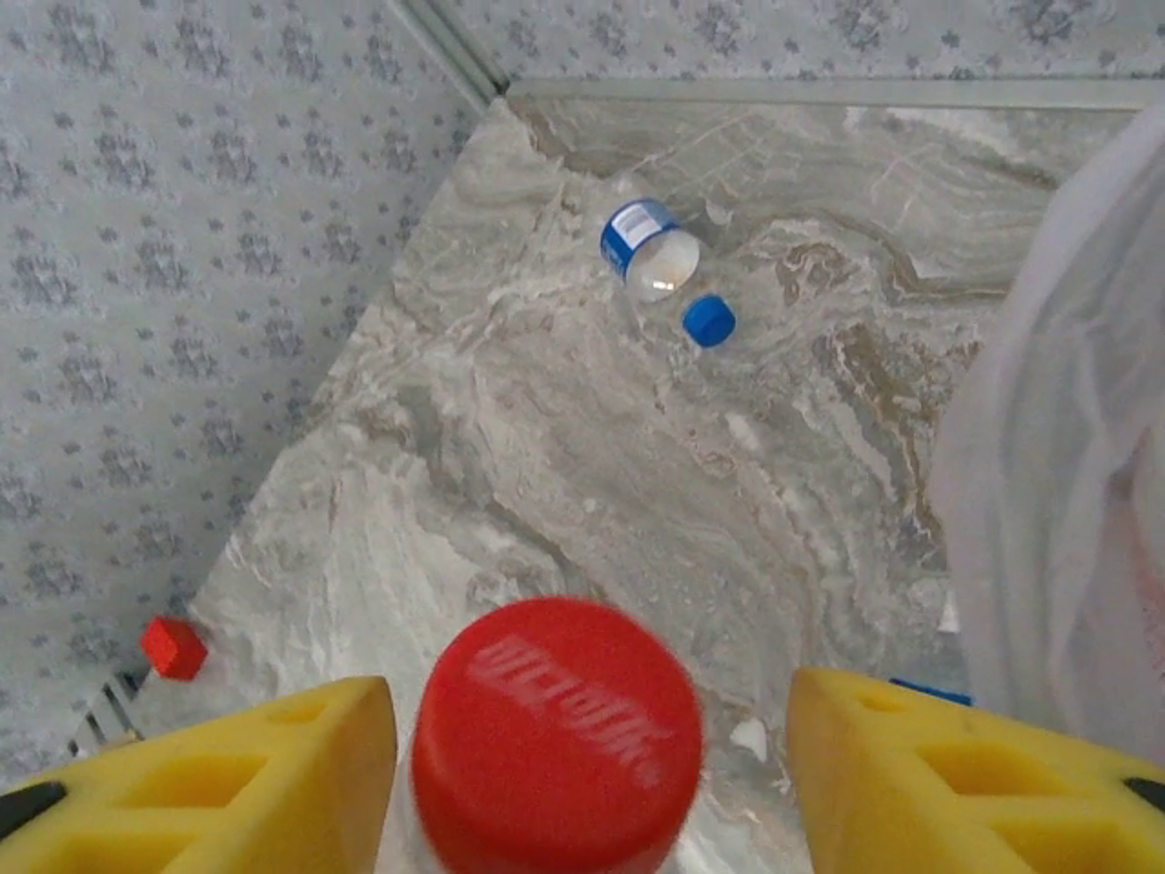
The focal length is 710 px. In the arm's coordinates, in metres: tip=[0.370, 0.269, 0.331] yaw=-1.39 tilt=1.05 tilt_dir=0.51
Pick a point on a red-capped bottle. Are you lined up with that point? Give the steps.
Red-capped bottle: at (556, 738)
Going straight down, the gripper lands at: (592, 707)
Error right in the image ≈ 0.011 m, after correcting for the viewing angle (in raw pixels, the point is left of the landing spot)
Error up in the image ≈ -0.007 m
Image right, in the arm's axes = (cos(yaw), sin(yaw)) = (cos(-1.39), sin(-1.39)) = (0.180, -0.984)
Image up, in the arm's axes = (-sin(yaw), cos(yaw)) = (0.984, 0.180)
Move = error right × image right + error up × image up = 0.011 × (0.180, -0.984) + (-0.007) × (0.984, 0.180) = (-0.005, -0.012) m
Goal = tip + move = (0.370, 0.269) + (-0.005, -0.012) = (0.365, 0.257) m
Length of the move = √((-0.005)² + (-0.012)²) = 0.013 m
Lined up (within 0.02 m)? 0.013 < 0.02, so yes
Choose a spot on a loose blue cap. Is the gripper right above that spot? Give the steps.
Loose blue cap: at (709, 323)
Going straight down, the gripper lands at: (592, 707)
Error right in the image ≈ -0.059 m, after correcting for the viewing angle (in raw pixels, the point is right of the landing spot)
Error up in the image ≈ 0.268 m
Image right, in the arm's axes = (cos(yaw), sin(yaw)) = (cos(-1.39), sin(-1.39)) = (0.180, -0.984)
Image up, in the arm's axes = (-sin(yaw), cos(yaw)) = (0.984, 0.180)
Move = error right × image right + error up × image up = -0.059 × (0.180, -0.984) + 0.268 × (0.984, 0.180) = (0.253, 0.106) m
Goal = tip + move = (0.370, 0.269) + (0.253, 0.106) = (0.623, 0.375) m
Length of the move = √(0.253² + 0.106²) = 0.274 m
Lined up (within 0.02 m)? 0.274 ≥ 0.02, so no
